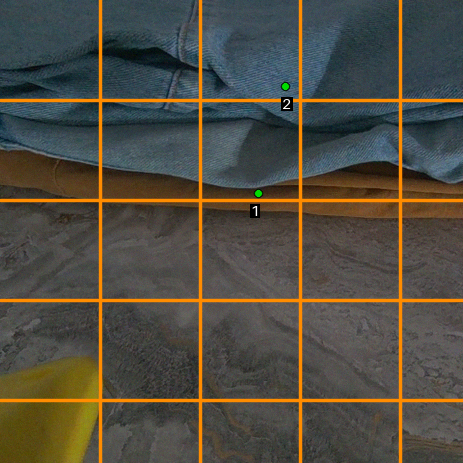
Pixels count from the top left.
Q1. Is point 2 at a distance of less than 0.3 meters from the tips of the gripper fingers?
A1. Yep

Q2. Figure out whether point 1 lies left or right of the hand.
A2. Left

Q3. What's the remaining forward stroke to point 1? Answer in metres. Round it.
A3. About 0.12 meters

